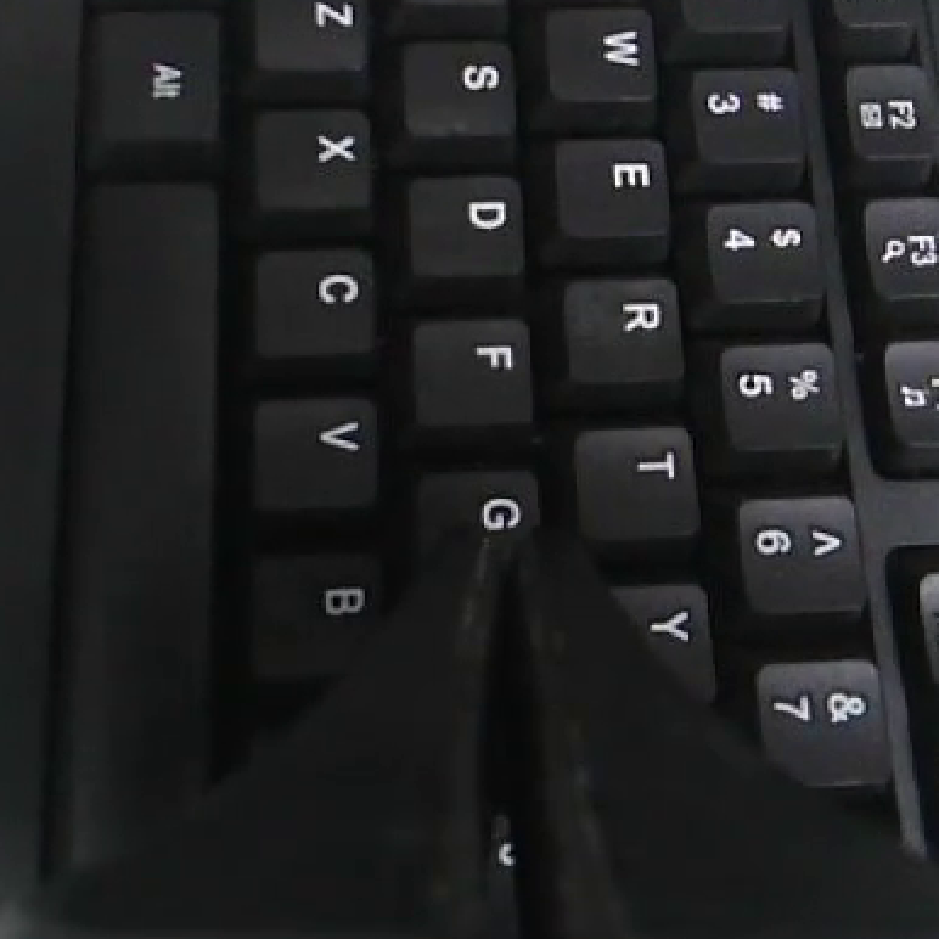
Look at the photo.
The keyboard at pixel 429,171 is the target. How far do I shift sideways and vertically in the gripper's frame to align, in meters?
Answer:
Go 0.01 m to the left and 0.04 m up.
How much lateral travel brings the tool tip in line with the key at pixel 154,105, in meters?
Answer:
It's 0.04 m to the left.
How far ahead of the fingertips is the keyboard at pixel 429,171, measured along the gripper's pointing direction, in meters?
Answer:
Around 0.05 m forward.
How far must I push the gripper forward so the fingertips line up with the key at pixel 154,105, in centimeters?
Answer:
Approx. 5 cm.
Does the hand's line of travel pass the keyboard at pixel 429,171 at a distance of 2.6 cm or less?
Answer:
Nope.
